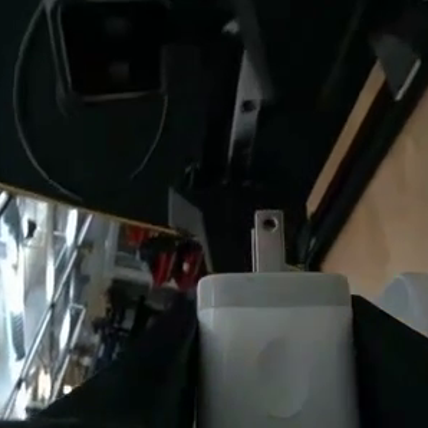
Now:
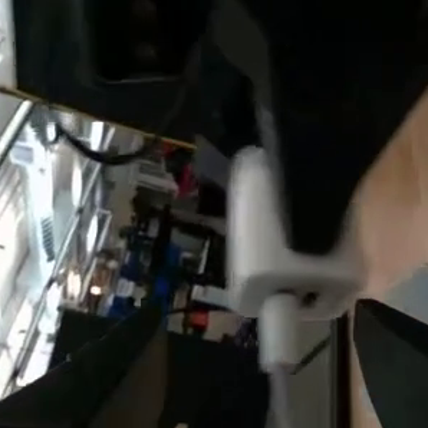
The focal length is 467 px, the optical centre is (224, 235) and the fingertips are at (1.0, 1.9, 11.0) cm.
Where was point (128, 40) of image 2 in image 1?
[101, 59]
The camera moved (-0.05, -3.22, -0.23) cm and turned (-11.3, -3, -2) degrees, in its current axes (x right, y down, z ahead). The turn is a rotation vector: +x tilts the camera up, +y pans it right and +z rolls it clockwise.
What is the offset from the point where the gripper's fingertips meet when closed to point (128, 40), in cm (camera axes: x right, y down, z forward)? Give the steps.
Match in image 1: (101, 59)
Lens distortion: small
With the camera's turn undone = (101, 59) rotated by (11.3, 3, 2) degrees = (124, -57)
Shift in y = -57 - 40 = -97 px
Pixels from centre = -57 - 235 = -292 px
Depth = (focal length * move down - pixels from centre * move ahead) / shift = (467 * (-3.22) - (-292) * (-0.23)) / (-97) = (-1503.74 - 67.16) / (-97) = -1570.9 / (-97) = 16.2 cm
Right of the camera = (x - centre x) * depth / focal length = (128 - 224) * 16.2 / 467 = -3.3 cm
Down from the camera = (y - centre y) * depth / focal length = (40 - 235) * 16.2 / 467 = -6.8 cm
Offset = (right, down, depth) - fingertips = (-3.3, -6.8, 16.2) - (1.0, 1.9, 11.0) = (-4.3, -8.7, 5.2) cm
Between the fingers? no
